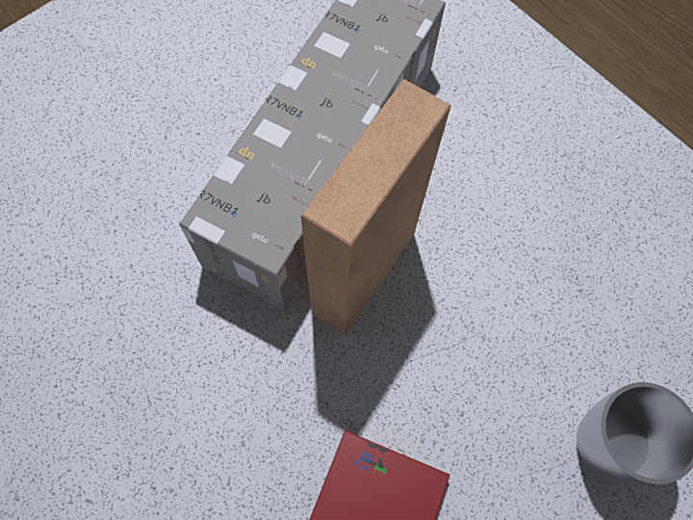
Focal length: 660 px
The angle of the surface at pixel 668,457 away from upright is 5°.
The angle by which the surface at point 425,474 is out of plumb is 90°.
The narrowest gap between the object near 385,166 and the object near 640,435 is 13.7 centimeters.
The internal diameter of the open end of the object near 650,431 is 4.5 centimeters.
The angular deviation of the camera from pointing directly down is 21°.
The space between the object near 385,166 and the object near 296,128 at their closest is 1.5 centimeters.
